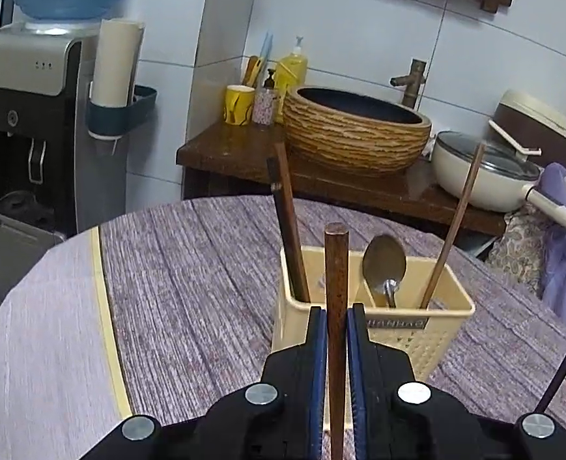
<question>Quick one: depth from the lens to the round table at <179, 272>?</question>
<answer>0.493 metres.</answer>
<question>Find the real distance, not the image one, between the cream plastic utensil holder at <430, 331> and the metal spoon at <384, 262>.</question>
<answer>It's about 0.067 metres.</answer>
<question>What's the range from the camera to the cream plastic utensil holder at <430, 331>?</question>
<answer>Roughly 0.270 metres from the viewpoint.</answer>
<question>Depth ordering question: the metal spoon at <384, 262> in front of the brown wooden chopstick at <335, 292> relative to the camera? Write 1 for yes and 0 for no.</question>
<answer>0</answer>
